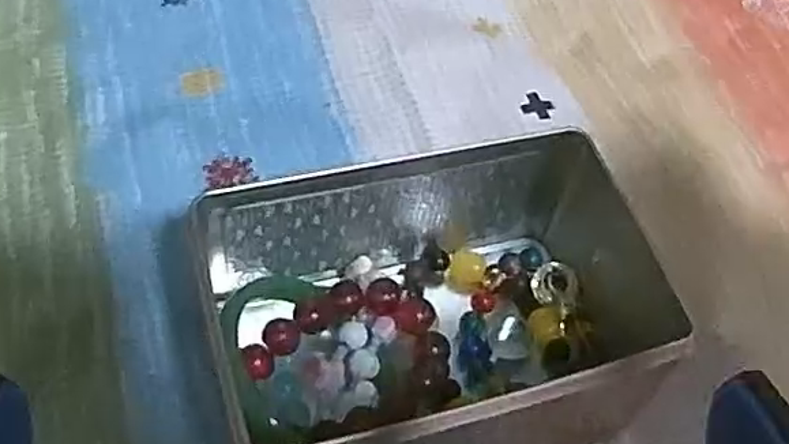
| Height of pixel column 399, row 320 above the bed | 1.9 centimetres |
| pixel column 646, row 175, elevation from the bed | 0.0 centimetres |
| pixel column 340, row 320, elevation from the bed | 1.6 centimetres |
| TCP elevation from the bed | 15.8 centimetres |
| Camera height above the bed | 28.2 centimetres |
